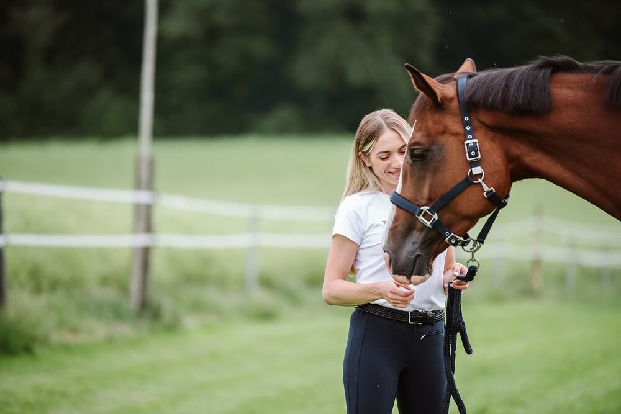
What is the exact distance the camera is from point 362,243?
5152mm

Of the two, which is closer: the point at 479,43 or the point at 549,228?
the point at 549,228

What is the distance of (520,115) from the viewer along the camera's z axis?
4.64 metres

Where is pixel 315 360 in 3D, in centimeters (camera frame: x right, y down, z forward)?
(5, 151, 1248)

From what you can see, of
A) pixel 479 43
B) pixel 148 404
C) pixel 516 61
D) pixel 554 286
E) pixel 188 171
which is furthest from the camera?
pixel 479 43

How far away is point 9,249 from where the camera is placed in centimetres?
1500

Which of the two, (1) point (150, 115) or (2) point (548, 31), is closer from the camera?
(1) point (150, 115)

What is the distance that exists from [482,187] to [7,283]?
391 inches

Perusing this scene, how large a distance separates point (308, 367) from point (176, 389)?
2076 millimetres

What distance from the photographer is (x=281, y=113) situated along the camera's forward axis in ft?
195

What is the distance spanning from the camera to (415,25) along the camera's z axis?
179ft

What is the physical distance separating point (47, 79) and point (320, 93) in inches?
558

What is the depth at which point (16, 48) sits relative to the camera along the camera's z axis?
170ft

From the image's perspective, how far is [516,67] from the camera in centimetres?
464

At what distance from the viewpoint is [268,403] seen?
9.63m

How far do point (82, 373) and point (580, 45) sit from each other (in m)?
5.57

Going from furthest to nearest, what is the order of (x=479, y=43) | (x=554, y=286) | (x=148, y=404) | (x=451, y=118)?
(x=479, y=43), (x=554, y=286), (x=148, y=404), (x=451, y=118)

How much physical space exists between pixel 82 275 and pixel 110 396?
6.33 m

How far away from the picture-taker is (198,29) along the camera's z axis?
59.2 meters

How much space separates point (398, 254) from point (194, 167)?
109 feet

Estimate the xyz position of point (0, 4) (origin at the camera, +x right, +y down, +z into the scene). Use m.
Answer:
(-11.31, -7.38, 46.37)

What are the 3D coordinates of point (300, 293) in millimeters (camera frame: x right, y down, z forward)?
(-141, 1277, 18687)
